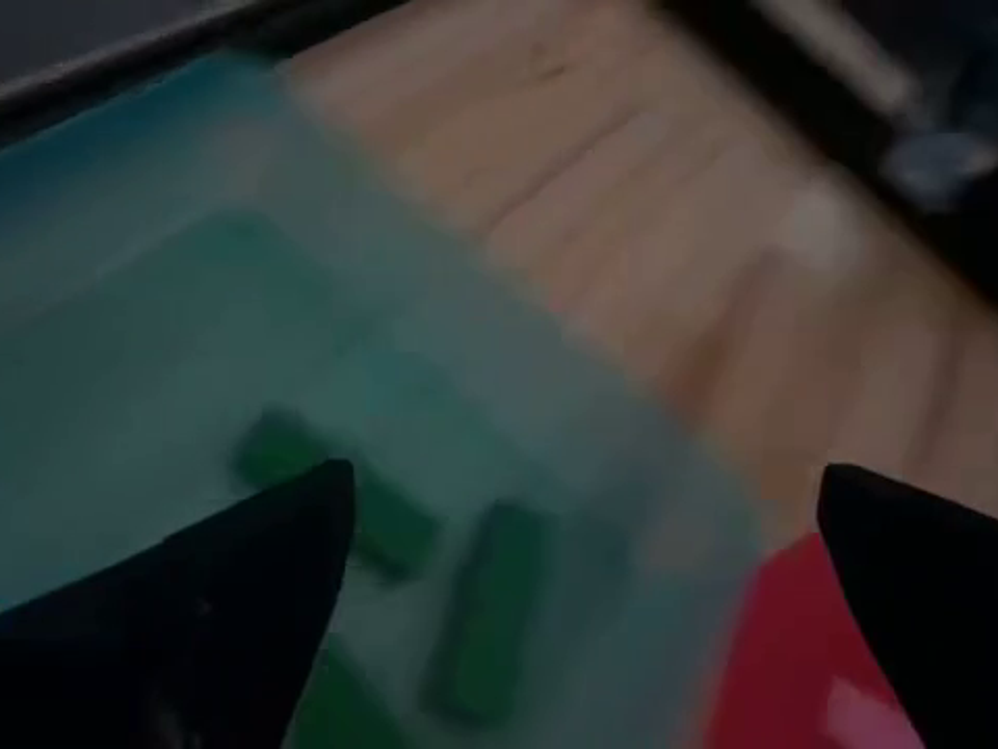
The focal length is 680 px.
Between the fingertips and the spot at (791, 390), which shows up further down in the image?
the fingertips

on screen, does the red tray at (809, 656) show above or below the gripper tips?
below

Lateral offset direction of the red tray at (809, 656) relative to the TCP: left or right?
right

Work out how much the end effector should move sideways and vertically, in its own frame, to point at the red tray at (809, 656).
0.111 m right; 0.159 m down

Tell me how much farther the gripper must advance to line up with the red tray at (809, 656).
0.140 m

